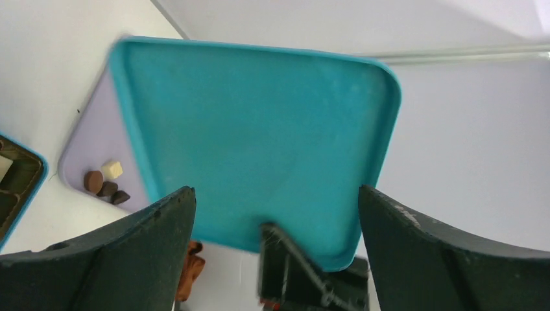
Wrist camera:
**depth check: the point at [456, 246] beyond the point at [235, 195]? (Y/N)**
N

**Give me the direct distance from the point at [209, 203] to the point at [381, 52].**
Around 742 mm, point to point.

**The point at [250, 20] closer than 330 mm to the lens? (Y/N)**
N

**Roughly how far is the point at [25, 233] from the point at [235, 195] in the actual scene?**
329 mm

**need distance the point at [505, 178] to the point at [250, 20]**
Close to 741 mm.

